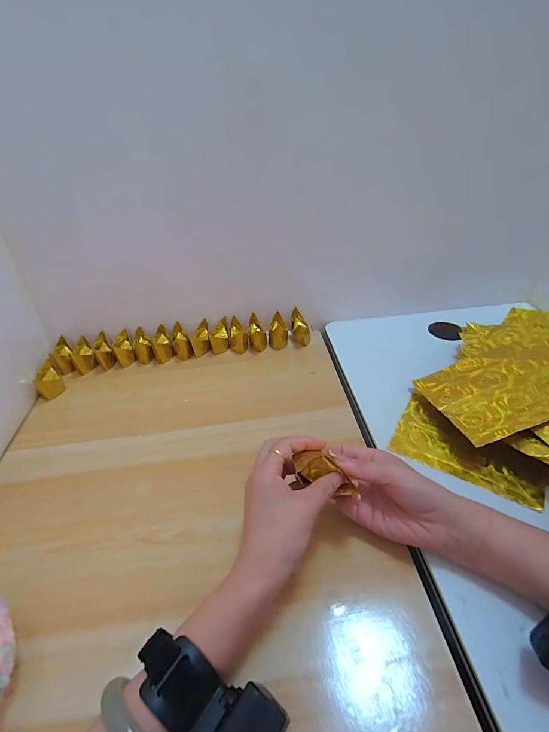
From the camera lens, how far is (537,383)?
393 millimetres

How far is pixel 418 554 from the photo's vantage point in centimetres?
31.2

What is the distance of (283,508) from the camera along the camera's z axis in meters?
0.268

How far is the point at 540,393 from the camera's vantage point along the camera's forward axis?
1.250 ft

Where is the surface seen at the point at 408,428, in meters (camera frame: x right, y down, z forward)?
(0.165, 0.077, 0.423)

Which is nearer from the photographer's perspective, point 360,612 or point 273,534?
point 273,534

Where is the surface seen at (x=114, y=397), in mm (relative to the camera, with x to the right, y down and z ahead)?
(-248, 50, 534)

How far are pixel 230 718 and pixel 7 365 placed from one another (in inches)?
21.31

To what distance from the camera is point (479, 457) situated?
38.4 centimetres

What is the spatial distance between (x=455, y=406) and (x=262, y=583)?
11.54 inches

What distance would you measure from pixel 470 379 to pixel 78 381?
0.576 m

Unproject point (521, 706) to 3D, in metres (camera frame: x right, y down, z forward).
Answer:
(0.165, 0.227, 0.229)

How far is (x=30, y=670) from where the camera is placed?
26.6cm

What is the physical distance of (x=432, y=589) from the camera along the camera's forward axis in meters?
0.291

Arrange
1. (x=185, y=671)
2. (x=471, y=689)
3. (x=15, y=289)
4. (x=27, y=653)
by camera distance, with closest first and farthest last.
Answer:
(x=185, y=671)
(x=471, y=689)
(x=27, y=653)
(x=15, y=289)

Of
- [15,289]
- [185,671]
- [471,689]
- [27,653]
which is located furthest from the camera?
[15,289]

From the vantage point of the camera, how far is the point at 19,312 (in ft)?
1.803

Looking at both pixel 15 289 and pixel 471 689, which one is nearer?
pixel 471 689

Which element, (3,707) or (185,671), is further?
(3,707)

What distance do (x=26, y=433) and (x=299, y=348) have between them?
0.418 meters

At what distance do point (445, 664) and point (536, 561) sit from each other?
0.333ft

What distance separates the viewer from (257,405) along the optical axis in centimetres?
49.2
